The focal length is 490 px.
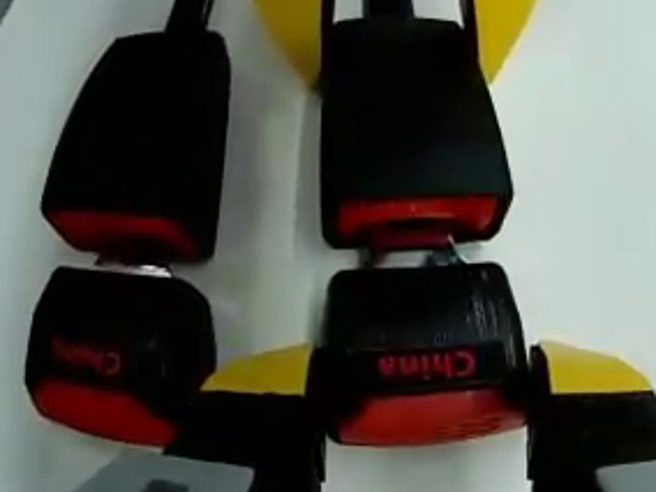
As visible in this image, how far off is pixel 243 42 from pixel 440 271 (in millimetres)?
115

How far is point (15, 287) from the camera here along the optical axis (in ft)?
0.495

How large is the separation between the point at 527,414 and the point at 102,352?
0.339 feet

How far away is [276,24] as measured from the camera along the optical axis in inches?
5.26

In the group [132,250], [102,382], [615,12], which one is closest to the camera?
[102,382]

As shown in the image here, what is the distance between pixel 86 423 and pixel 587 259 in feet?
0.511

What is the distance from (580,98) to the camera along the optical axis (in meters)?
0.163

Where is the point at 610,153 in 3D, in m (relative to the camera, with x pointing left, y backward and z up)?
(-0.102, -0.155, 0.031)

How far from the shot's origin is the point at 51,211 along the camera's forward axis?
123mm

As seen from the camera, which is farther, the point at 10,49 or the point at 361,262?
the point at 10,49

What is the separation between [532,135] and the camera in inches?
6.27

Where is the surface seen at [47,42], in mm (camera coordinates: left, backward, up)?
(134, -186, 84)

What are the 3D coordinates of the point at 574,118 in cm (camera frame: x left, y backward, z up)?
(-9.0, -16.0, 4.5)

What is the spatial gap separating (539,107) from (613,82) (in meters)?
0.038

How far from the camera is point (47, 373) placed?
0.111 metres

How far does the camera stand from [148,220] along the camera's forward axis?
123mm

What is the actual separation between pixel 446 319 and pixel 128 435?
0.285 ft

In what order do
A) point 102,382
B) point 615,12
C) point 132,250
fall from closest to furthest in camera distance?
point 102,382 → point 132,250 → point 615,12

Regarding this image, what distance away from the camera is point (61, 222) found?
4.96 inches

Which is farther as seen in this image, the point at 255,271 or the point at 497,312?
the point at 255,271

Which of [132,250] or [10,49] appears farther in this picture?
[10,49]

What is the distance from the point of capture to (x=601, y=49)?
16.8 centimetres

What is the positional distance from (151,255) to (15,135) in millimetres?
98
